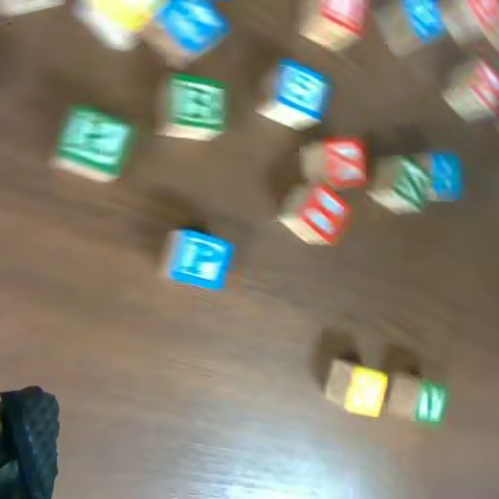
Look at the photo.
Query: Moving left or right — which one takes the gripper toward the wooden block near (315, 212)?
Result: right
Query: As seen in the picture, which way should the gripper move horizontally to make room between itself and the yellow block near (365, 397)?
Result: left
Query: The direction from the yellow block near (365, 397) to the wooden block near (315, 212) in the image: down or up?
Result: up
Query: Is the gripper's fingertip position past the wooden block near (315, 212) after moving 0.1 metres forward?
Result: No
